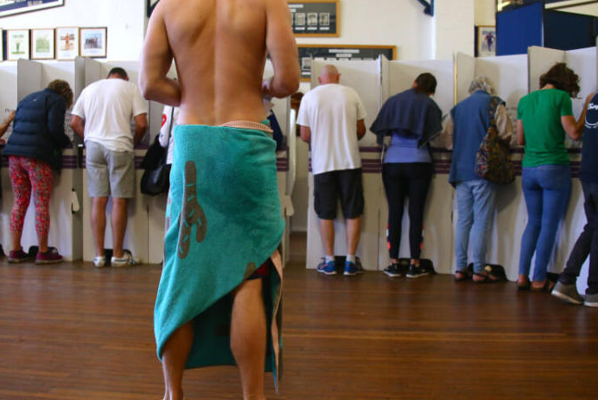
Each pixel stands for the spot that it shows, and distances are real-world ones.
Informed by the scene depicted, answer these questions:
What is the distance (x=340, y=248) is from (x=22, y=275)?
103 inches

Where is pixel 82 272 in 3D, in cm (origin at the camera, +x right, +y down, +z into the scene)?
(-174, 58, 432)

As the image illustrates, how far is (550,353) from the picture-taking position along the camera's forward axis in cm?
271

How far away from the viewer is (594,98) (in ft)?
12.1

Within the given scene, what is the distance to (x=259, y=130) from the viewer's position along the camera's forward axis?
1868 millimetres

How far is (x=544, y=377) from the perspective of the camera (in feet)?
7.87

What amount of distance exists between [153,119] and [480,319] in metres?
3.34

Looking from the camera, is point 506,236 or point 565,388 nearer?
point 565,388

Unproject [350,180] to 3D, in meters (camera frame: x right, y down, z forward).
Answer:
(0.42, -0.17, 4.53)

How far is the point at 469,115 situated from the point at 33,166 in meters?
3.62

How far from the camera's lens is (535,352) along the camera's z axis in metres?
2.72

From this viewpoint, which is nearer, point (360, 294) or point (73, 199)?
point (360, 294)

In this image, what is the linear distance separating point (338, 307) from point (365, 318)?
11.0 inches

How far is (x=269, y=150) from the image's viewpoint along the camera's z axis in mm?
1894

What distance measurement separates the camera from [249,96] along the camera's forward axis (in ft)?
6.08

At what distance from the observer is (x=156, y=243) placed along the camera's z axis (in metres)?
4.79

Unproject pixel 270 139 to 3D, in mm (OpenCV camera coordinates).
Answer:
(-100, -215, 1919)

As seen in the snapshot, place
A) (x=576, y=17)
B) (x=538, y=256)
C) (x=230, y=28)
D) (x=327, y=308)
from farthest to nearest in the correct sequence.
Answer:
(x=576, y=17) > (x=538, y=256) > (x=327, y=308) > (x=230, y=28)

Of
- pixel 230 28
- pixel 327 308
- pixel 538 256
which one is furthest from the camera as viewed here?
pixel 538 256

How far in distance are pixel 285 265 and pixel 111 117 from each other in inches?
78.5

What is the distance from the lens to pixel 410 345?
2.78 metres

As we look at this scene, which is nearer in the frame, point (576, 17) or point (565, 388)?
point (565, 388)

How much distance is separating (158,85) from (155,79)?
2 cm
